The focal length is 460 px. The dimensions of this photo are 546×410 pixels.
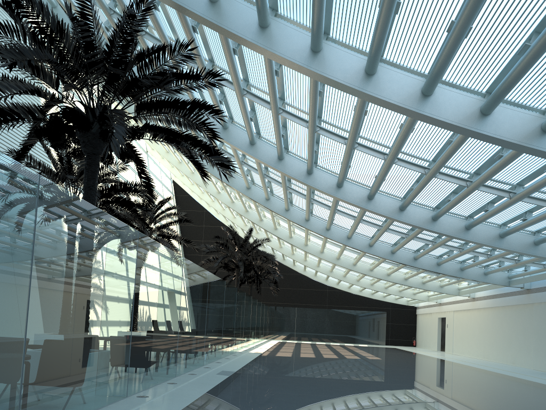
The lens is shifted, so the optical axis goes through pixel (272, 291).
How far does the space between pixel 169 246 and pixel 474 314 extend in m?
16.4

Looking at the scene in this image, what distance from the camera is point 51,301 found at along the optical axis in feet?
16.4

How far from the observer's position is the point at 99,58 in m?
7.16

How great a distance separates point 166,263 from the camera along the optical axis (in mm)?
9037

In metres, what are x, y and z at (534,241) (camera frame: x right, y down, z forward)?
(7.31, -1.40, 13.02)

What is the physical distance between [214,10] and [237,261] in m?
19.4

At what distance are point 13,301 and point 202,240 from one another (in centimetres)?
3512

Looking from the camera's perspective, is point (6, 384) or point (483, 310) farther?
point (483, 310)

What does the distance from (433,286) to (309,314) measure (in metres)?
13.2

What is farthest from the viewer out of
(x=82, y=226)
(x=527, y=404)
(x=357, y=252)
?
(x=357, y=252)

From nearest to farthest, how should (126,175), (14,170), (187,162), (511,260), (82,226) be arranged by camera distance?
1. (14,170)
2. (82,226)
3. (511,260)
4. (187,162)
5. (126,175)

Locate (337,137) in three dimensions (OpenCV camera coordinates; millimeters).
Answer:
(1466, -3512, 10604)

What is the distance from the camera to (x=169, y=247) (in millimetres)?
19270

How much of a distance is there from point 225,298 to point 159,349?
24.3 feet

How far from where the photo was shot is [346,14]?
6.90 m

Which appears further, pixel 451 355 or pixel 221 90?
pixel 451 355

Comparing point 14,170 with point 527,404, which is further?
point 527,404

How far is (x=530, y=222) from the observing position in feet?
37.3

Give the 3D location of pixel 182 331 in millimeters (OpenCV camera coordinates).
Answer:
(-2047, 897, 10531)

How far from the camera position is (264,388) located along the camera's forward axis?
9.48m

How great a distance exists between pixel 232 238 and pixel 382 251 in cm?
1084

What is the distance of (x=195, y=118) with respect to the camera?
7775 millimetres

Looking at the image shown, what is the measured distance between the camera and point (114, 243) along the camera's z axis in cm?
656
